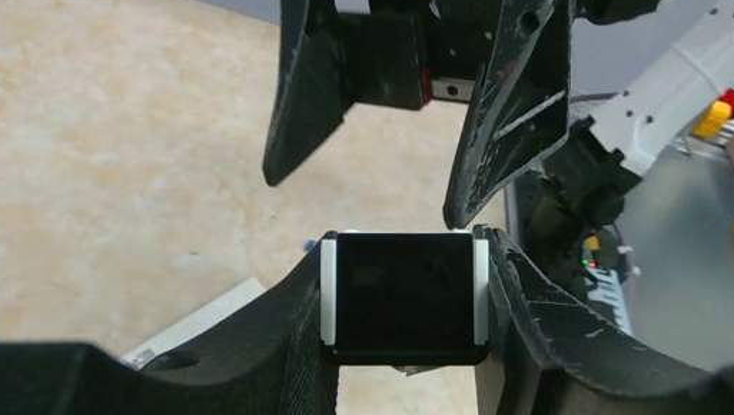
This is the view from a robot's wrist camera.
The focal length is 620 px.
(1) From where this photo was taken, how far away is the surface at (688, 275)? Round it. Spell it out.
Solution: seventy-one centimetres
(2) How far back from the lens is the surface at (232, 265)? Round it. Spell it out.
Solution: fifty-five centimetres
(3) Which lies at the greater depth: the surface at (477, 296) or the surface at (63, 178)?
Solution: the surface at (63, 178)
